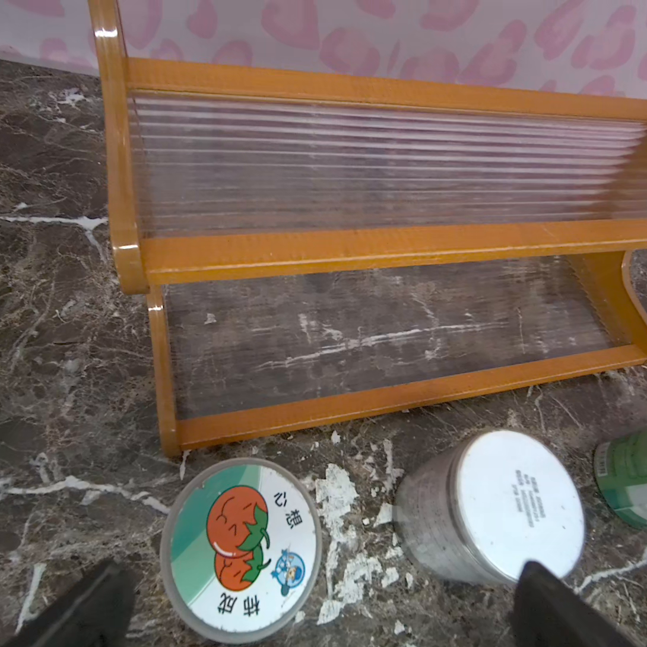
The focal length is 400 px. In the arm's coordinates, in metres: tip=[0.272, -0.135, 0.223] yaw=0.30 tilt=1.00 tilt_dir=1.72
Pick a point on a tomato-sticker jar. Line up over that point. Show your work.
Tomato-sticker jar: pixel (241, 549)
Spot straight below the gripper: (264, 588)
Error right in the picture ≈ -0.013 m
Error up in the picture ≈ 0.016 m
Picture right, in the arm's axes = (cos(yaw), sin(yaw)) = (cos(0.30), sin(0.30)) = (0.955, 0.296)
Picture up, in the arm's axes = (-sin(yaw), cos(yaw)) = (-0.296, 0.955)
Move = error right × picture right + error up × picture up = -0.013 × (0.955, 0.296) + 0.016 × (-0.296, 0.955) = (-0.017, 0.011) m
Goal = tip + move = (0.272, -0.135) + (-0.017, 0.011) = (0.255, -0.124) m
Length of the move = √((-0.017)² + 0.011²) = 0.02025 m
Lined up before moving (within 0.02 m)? 0.02025 ≥ 0.02, so no
